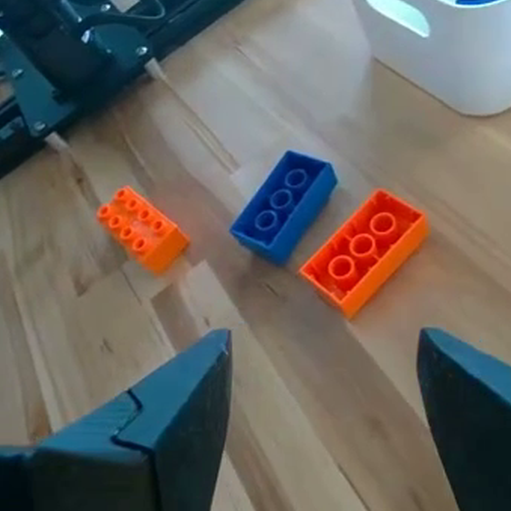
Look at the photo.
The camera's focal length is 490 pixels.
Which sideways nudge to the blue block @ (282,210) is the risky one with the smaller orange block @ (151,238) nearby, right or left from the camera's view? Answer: left
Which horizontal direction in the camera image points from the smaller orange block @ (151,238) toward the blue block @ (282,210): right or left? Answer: right
